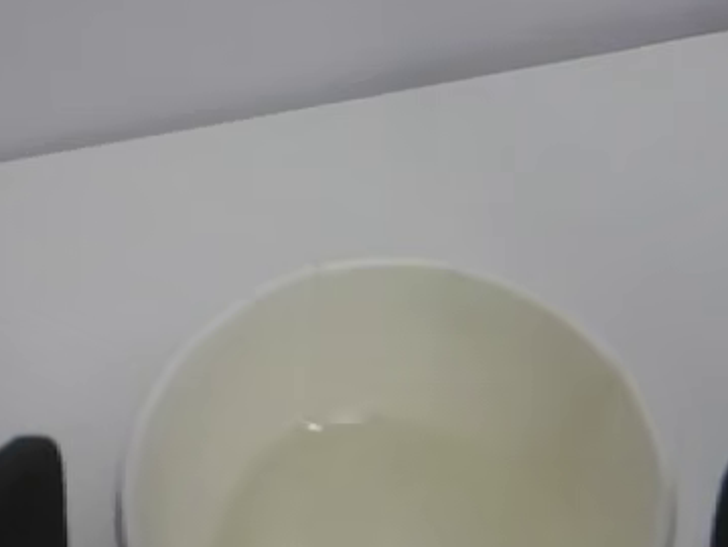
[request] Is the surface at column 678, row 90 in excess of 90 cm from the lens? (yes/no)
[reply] no
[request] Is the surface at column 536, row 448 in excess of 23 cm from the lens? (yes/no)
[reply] no
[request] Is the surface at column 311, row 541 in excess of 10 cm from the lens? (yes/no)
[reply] yes
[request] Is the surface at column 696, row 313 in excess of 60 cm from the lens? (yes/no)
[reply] no
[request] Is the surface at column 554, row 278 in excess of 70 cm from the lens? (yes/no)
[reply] no
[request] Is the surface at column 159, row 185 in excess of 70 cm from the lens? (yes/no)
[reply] no
